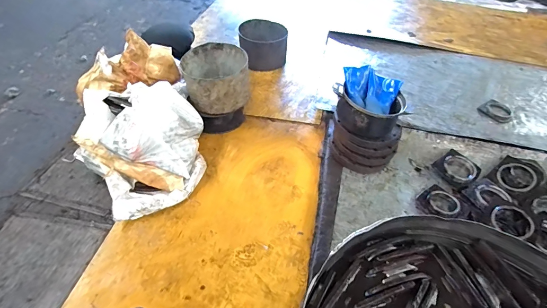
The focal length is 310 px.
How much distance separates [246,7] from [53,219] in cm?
196.9

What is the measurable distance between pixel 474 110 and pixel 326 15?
1.274 metres

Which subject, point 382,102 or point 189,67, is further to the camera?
point 189,67

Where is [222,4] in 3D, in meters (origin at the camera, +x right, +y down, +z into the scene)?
(-0.400, -1.166, 2.415)

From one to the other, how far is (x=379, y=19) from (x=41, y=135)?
225.9 centimetres

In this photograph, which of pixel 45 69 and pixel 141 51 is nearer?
pixel 141 51

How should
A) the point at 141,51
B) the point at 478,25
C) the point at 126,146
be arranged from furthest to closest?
1. the point at 478,25
2. the point at 141,51
3. the point at 126,146

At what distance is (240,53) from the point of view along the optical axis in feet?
4.599

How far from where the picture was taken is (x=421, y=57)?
6.307 ft

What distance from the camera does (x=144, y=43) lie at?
49.62 inches

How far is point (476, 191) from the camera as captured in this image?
1.166 meters

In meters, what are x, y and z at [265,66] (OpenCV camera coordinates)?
(-0.046, -0.491, 1.739)

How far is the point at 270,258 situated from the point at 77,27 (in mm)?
2008

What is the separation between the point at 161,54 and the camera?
4.287ft

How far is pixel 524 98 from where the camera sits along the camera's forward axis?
1658mm

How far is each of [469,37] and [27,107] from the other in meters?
2.669

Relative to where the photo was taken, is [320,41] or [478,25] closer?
[320,41]

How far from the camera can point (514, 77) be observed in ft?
5.785

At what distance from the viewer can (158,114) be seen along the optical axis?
116.8 cm

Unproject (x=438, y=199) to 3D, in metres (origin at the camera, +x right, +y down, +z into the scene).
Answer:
(0.634, 0.174, 1.186)

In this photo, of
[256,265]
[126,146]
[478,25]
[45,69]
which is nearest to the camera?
[256,265]

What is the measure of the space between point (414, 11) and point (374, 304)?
2.501 metres

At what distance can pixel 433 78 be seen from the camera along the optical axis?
174.1 centimetres
